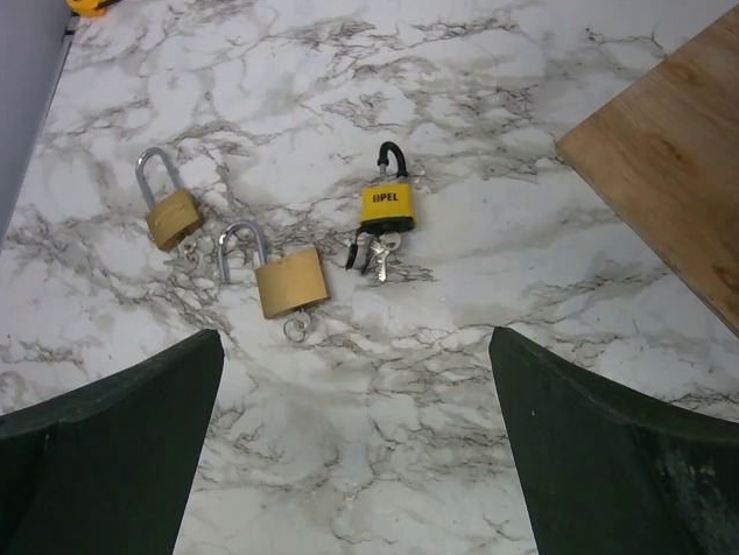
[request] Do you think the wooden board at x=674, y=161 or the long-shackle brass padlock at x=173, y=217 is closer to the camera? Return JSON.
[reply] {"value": "wooden board"}
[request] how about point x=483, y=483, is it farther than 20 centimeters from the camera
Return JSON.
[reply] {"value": true}
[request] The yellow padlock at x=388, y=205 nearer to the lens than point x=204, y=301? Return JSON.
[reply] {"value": true}
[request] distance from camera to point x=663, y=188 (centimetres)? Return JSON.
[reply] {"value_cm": 34.9}
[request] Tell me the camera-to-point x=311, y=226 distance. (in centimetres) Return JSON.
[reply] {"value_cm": 44.9}
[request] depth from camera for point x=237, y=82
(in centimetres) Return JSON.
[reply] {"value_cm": 51.6}
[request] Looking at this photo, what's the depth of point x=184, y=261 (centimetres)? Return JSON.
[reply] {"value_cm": 48.5}
